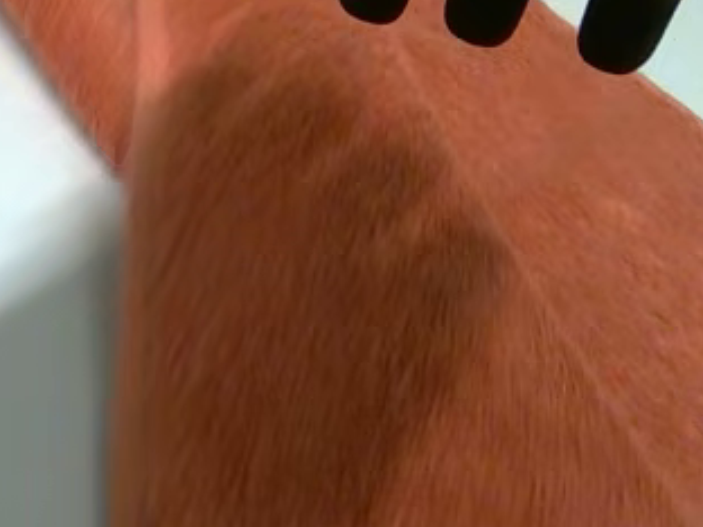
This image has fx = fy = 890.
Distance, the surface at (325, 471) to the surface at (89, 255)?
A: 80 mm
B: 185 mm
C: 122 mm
A: 80 mm
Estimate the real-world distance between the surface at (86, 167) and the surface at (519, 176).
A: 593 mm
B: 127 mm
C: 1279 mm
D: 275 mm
B: 127 mm
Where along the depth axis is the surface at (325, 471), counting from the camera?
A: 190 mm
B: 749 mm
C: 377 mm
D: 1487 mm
A: 190 mm
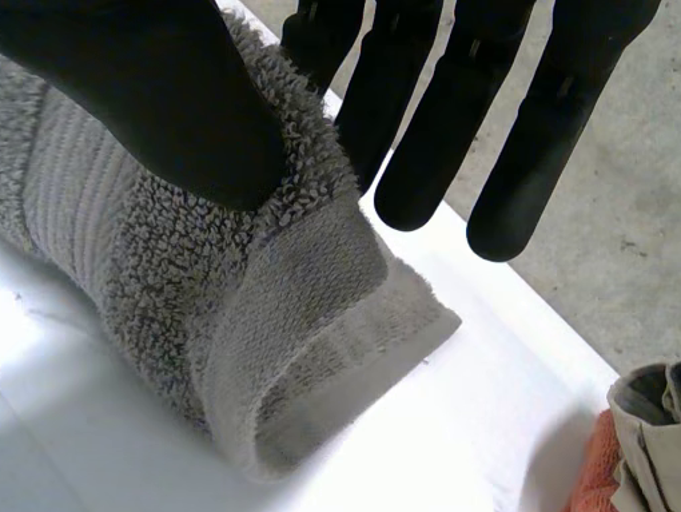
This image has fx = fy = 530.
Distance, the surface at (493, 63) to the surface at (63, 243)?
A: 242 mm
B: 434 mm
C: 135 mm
C: 135 mm
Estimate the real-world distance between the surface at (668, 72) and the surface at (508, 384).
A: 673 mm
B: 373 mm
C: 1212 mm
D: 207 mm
B: 373 mm
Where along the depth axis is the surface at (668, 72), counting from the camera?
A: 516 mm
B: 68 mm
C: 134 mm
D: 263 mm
A: 516 mm
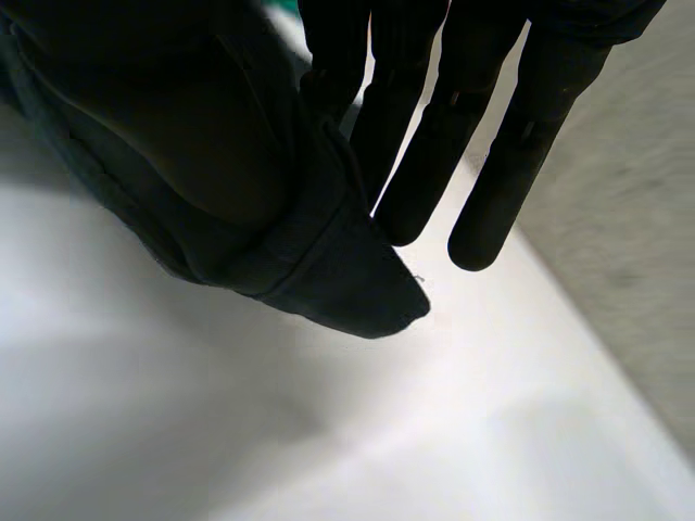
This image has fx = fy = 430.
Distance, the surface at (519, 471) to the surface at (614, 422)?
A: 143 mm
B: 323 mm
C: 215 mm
C: 215 mm
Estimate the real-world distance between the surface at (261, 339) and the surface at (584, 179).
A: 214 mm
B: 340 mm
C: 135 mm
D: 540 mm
D: 540 mm
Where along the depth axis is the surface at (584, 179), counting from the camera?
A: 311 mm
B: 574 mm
B: 574 mm
